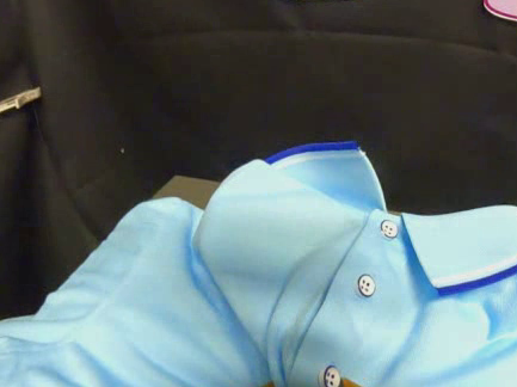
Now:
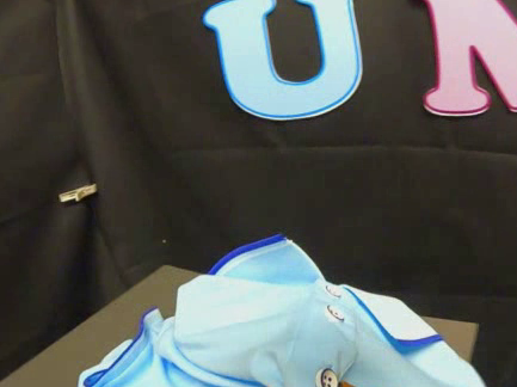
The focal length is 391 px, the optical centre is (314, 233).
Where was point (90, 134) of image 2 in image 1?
[35, 27]
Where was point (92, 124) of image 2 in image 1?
[41, 15]
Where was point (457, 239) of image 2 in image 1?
[494, 155]
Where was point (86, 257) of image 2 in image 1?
[28, 179]
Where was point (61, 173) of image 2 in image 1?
out of view
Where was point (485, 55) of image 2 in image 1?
out of view
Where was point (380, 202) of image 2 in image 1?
[413, 106]
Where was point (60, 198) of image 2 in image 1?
out of view
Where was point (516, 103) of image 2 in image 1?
out of view
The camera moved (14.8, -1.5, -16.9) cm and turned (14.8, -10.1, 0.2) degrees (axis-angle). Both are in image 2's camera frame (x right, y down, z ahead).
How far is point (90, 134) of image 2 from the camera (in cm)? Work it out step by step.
Match in image 1: (35, 27)
Lens distortion: too large to triangulate
Estimated depth ≈ 93.9 cm
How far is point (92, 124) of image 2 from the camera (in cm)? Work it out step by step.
Match in image 1: (41, 15)
Lens distortion: too large to triangulate
Estimated depth ≈ 92.8 cm
